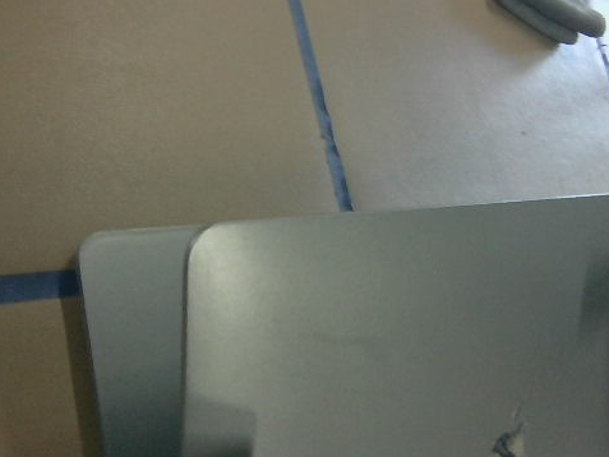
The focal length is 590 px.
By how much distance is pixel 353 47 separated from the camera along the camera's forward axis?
35.2cm

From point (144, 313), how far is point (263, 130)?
11.4 cm

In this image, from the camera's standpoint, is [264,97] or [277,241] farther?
[264,97]

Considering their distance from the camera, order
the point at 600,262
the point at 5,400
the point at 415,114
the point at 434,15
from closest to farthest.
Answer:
the point at 5,400 → the point at 600,262 → the point at 415,114 → the point at 434,15

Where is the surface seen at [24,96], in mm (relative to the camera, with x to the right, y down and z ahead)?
(-107, -51, 224)

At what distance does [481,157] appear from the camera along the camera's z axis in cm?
40.5

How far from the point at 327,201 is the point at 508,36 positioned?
27.0 centimetres

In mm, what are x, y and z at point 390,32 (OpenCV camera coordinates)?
(55, -126, 379)

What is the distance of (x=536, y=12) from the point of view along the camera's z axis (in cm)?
49.4

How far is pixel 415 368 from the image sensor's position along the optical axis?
9.53 inches

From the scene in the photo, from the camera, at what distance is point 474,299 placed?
10.14 inches

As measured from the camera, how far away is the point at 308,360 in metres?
0.218

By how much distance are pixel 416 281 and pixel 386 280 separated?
15 mm

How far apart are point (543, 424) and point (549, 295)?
0.210 ft

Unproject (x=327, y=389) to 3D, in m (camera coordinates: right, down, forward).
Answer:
(0.008, 0.060, 0.222)

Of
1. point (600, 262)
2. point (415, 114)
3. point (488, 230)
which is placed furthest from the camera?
point (415, 114)

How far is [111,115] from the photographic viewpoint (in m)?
0.244

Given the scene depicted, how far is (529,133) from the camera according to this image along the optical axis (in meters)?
0.453

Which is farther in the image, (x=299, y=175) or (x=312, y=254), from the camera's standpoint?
(x=299, y=175)

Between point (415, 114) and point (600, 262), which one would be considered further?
point (415, 114)

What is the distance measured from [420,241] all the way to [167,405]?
4.54 inches

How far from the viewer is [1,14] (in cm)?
22.6

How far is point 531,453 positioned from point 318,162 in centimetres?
17.6
